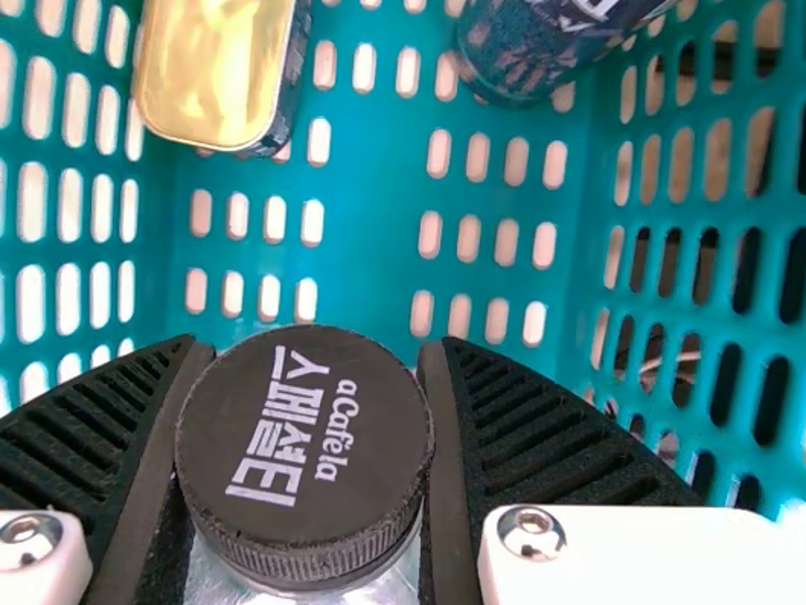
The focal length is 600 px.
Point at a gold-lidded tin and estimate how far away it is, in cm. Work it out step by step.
Position in the image: (229, 6)
Opposite edges: (143, 31), (303, 54)
Span in the image = √((303 − 143)² + (54 − 31)²) = 162 px
True span ≈ 6.3 cm
Distance from the camera = focal length × true span / span in the image = 600 × 6.3 / 162 = 23.3 cm
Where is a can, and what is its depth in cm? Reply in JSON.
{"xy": [547, 6], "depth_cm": 16.2}
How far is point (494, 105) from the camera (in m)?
0.271
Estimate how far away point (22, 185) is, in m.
0.190
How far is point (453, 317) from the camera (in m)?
0.284
